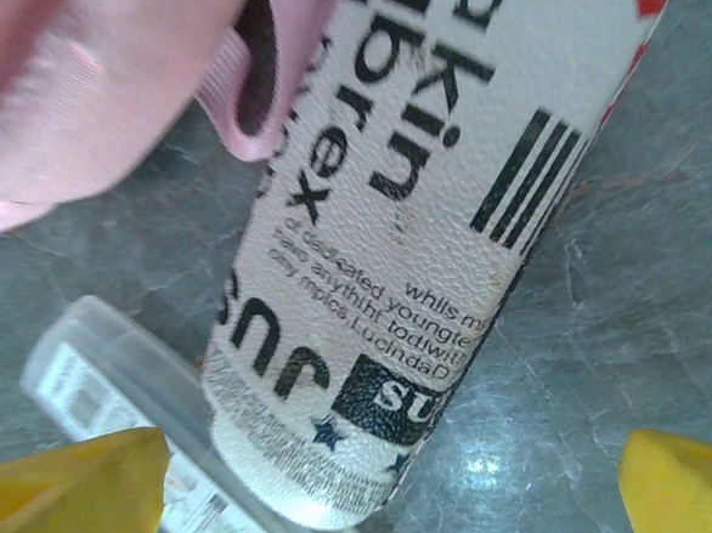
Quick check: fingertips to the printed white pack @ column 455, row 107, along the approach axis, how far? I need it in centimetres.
The printed white pack @ column 455, row 107 is 1.9cm ahead.
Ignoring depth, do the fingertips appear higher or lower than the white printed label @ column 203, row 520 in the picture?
The fingertips are higher in the picture.
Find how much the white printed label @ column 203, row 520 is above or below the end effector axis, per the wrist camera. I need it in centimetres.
Estimate: 6.1cm down.
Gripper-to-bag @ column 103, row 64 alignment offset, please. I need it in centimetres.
5.8cm to the left and 6.9cm up, roughly.
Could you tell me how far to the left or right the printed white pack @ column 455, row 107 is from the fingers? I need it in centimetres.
For the printed white pack @ column 455, row 107: 1.0cm to the right.
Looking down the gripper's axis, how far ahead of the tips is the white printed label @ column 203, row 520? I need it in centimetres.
The white printed label @ column 203, row 520: 3.0cm.
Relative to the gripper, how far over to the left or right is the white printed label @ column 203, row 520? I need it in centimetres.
Something like 6.0cm to the left.
